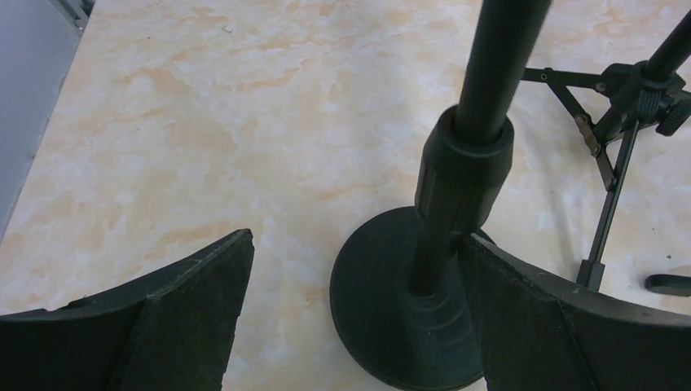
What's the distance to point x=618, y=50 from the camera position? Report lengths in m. Somewhere near 0.307m.
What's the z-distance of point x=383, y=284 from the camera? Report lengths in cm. About 20.3cm from the camera.
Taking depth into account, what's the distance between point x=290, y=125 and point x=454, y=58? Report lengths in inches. It's about 6.3in.
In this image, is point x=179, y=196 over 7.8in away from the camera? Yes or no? Yes
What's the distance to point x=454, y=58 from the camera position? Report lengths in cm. 31.6cm from the camera.
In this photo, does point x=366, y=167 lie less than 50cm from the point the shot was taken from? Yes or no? Yes
